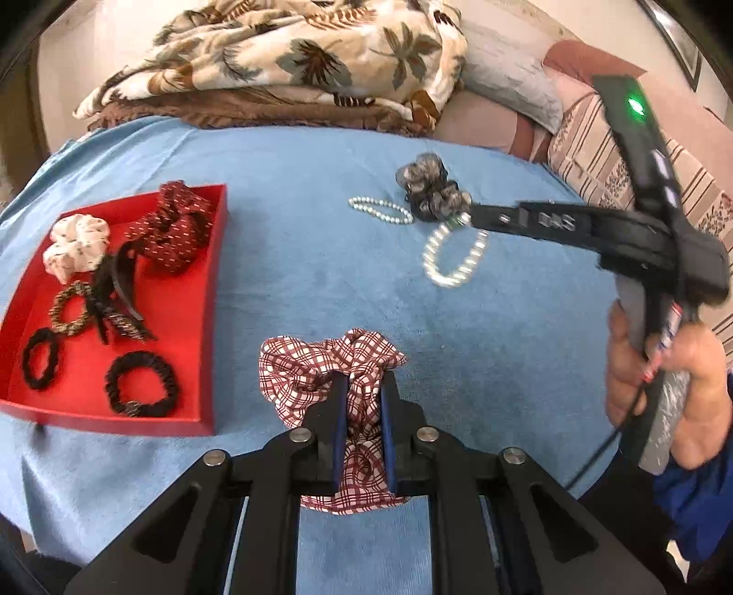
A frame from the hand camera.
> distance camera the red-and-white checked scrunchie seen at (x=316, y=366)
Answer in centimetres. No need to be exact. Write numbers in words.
twelve centimetres
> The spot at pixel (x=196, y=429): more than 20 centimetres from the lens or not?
no
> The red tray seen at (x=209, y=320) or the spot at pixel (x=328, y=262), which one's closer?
the red tray seen at (x=209, y=320)
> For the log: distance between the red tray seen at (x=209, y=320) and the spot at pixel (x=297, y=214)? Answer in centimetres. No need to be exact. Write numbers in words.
sixteen centimetres
